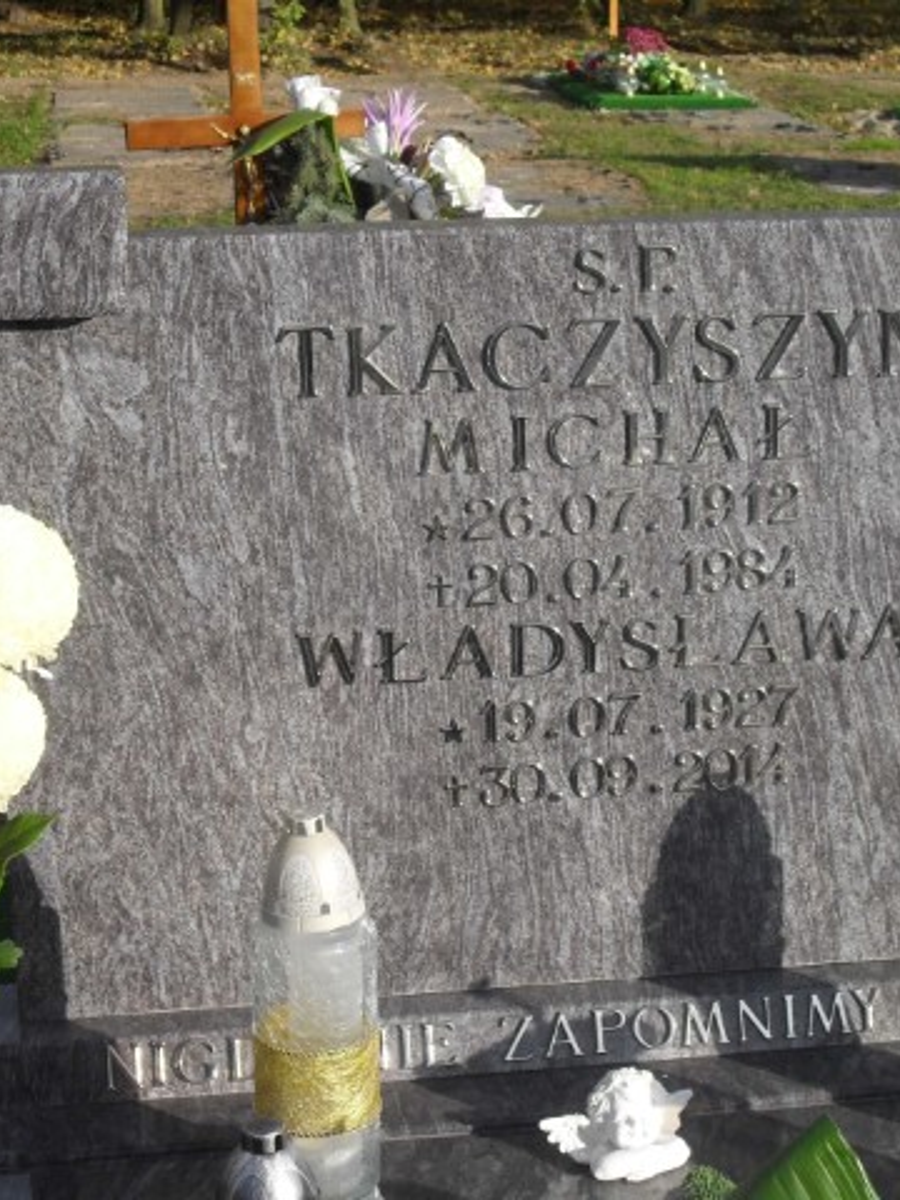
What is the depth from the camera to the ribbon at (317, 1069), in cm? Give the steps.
Edges: (288, 1013), (288, 1135)
True span parallel to the image plane ≈ 9.5 cm
Span in pixels = 1135 − 1013 = 122 px
Focal length ≈ 2630 px
Distance = focal length × true span ÷ span in pixels = 2630 × 9.5 ÷ 122 = 204.8 cm
